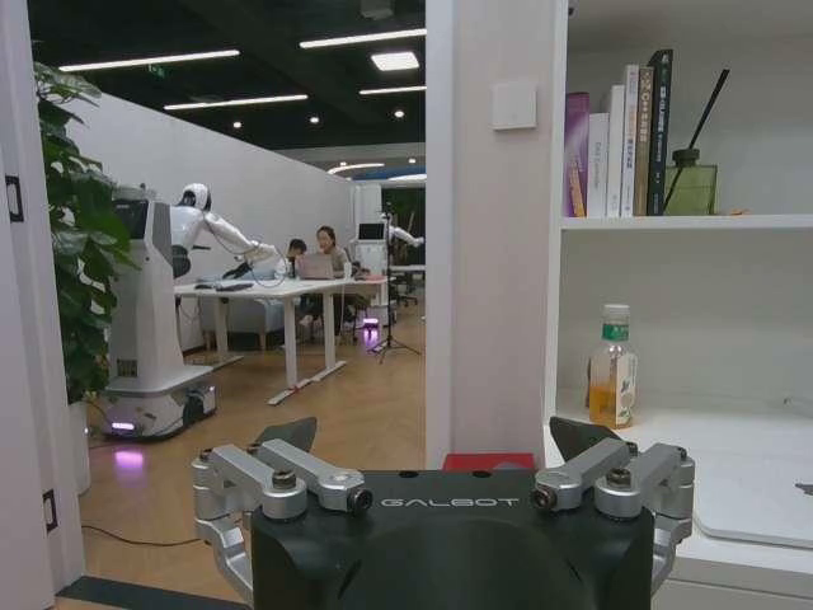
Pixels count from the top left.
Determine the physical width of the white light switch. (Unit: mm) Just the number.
87
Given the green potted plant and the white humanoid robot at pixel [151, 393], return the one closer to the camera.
green potted plant
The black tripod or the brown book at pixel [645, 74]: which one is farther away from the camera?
black tripod
